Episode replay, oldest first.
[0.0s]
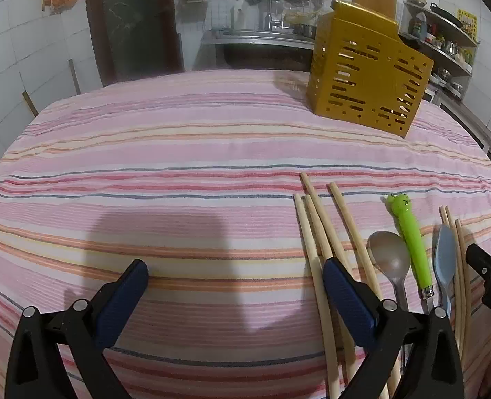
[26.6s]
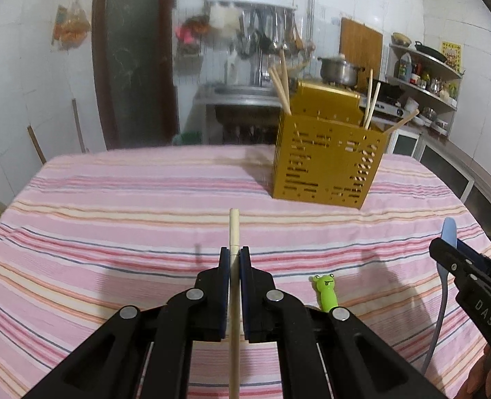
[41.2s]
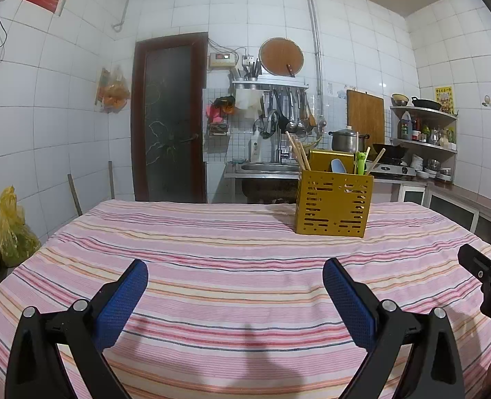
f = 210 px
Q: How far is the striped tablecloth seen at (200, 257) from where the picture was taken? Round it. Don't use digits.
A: Thirty-two centimetres.
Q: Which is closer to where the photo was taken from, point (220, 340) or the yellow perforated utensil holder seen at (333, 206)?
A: Point (220, 340).
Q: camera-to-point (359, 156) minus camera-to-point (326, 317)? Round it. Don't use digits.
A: Twenty-two centimetres.
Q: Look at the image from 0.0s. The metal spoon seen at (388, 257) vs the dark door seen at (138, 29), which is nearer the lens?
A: The metal spoon.
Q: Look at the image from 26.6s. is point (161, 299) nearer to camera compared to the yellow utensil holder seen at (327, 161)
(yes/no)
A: Yes.
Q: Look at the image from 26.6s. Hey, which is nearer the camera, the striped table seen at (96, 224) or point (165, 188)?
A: The striped table seen at (96, 224).
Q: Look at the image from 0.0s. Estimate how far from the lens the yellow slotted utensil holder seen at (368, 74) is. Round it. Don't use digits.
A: Nineteen centimetres.
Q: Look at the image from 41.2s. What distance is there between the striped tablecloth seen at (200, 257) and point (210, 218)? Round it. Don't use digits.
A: Sixteen centimetres.
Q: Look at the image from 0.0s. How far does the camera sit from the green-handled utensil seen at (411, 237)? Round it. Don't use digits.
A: Twelve centimetres.
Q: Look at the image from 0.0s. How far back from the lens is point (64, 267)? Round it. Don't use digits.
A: Ten centimetres.
